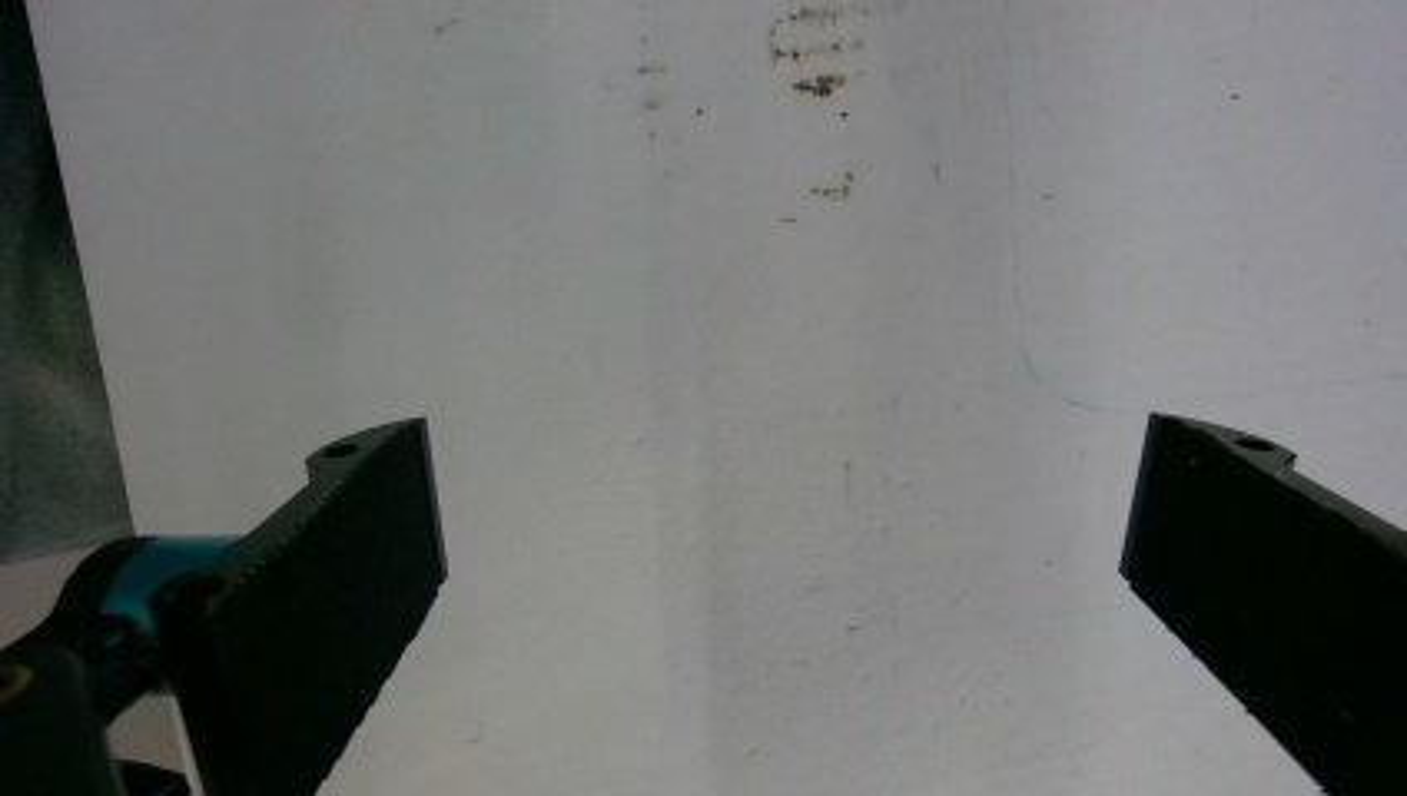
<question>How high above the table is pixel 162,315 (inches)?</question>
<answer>approx. 0.0 inches</answer>
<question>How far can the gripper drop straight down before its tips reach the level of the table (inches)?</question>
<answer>approx. 5.1 inches</answer>
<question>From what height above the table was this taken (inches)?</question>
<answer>approx. 9.5 inches</answer>
